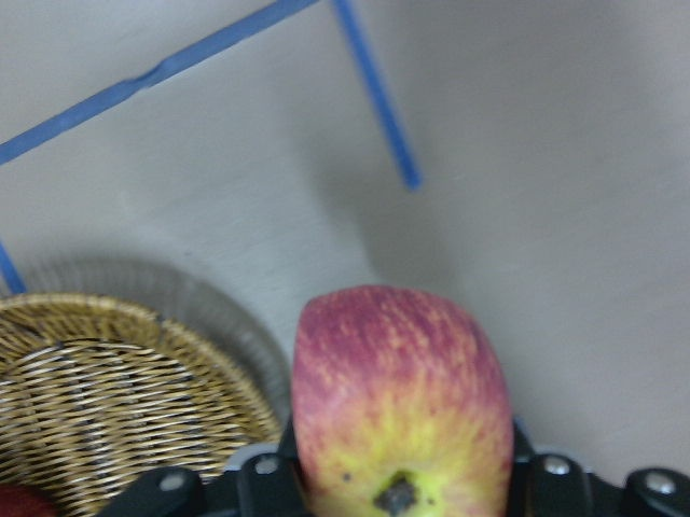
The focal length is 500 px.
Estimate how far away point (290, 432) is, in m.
0.130
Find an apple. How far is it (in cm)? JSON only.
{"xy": [403, 415], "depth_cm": 10.6}
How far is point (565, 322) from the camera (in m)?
0.297
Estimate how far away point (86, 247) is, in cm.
29.0
